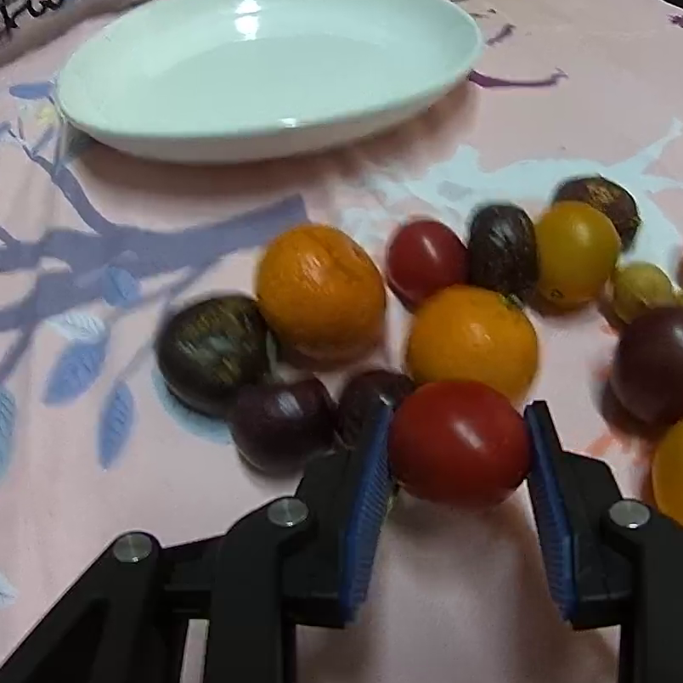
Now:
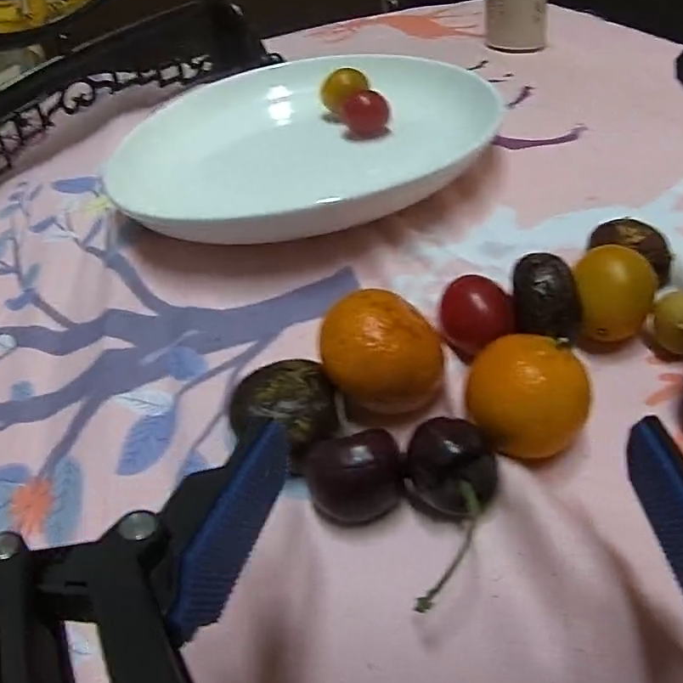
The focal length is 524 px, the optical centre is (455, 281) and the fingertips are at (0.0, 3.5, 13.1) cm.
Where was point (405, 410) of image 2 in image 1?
[340, 357]
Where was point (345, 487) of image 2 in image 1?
[270, 436]
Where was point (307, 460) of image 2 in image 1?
[233, 404]
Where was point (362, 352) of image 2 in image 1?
[298, 292]
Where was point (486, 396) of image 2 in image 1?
[426, 350]
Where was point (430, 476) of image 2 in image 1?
[360, 431]
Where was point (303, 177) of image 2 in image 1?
[262, 96]
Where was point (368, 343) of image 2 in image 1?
[305, 284]
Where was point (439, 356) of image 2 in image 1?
[381, 302]
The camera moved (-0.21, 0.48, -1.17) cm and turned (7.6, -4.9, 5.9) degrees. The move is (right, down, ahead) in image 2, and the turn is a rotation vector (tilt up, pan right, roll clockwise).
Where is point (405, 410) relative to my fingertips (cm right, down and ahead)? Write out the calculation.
Same point in image 1: (340, 357)
Lens distortion: small
Without the rotation = (340, 357) rotated by (-7.6, 4.9, -5.9) degrees = (396, 437)
Parallax in y = 437 - 410 = 27 px
Pixels from centre = 437 - 281 = 156 px
Depth = (focal length · move down - pixels from centre · move ahead) / parallax = (524 · 0.48 - 156 · (-1.17)) / 27 = (251.52 - (-182.52)) / 27 = 434.04 / 27 = 16.1 cm
Right of the camera ≈ -1.6 cm
Down from the camera ≈ 4.1 cm
From the fingertips = (right, down, depth) - fingertips = (-1.6, 4.1, 16.1) - (0.0, 3.5, 13.1) = (-1.6, 0.6, 3.0) cm
If I closed now, would that point be between the fingertips? no
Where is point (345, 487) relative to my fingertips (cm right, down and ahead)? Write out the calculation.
Same point in image 1: (270, 436)
Lens distortion: significant, but it mostly cancels in the depth
Without the rotation = (270, 436) rotated by (-7.6, 4.9, -5.9) degrees = (332, 527)
Parallax in y = 527 - 487 = 40 px
Pixels from centre = 527 - 281 = 246 px
Depth = (focal length · move down - pixels from centre · move ahead) / parallax = (524 · 0.48 - 246 · (-1.17)) / 40 = (251.52 - (-287.82)) / 40 = 539.34 / 40 = 13.5 cm
Right of the camera ≈ -3.0 cm
Down from the camera ≈ 5.7 cm
From the fingertips = (right, down, depth) - fingertips = (-3.0, 5.7, 13.5) - (0.0, 3.5, 13.1) = (-3.0, 2.2, 0.4) cm
If I closed now, would that point be between the fingertips? no
